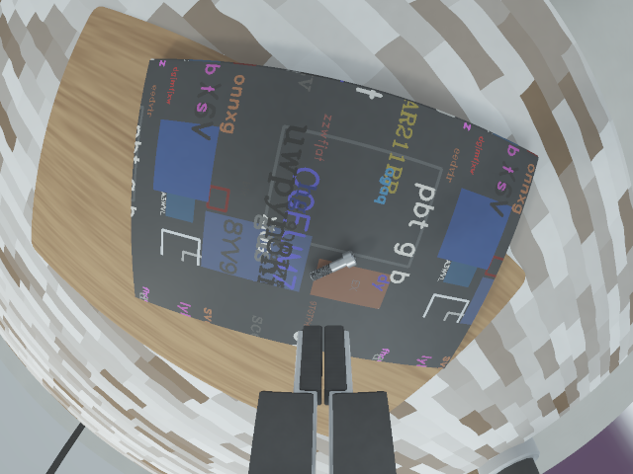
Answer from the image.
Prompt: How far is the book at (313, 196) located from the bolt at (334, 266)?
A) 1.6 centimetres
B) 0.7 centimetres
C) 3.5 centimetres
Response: C) 3.5 centimetres

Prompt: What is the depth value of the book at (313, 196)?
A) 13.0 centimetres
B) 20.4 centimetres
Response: A) 13.0 centimetres

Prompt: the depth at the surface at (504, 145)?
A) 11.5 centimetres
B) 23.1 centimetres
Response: A) 11.5 centimetres

